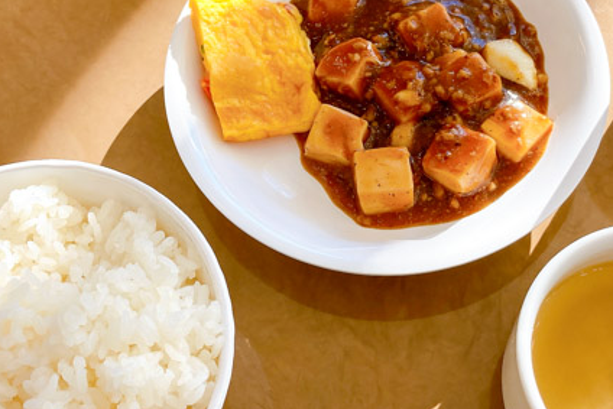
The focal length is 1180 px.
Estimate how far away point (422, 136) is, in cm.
43.0
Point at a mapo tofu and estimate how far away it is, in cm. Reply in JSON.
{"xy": [421, 93], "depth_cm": 42.6}
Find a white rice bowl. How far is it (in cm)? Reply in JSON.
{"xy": [23, 376], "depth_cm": 34.7}
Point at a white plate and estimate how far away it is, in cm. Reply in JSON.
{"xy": [278, 168], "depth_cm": 41.8}
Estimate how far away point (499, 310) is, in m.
0.40
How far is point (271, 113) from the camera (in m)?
0.42
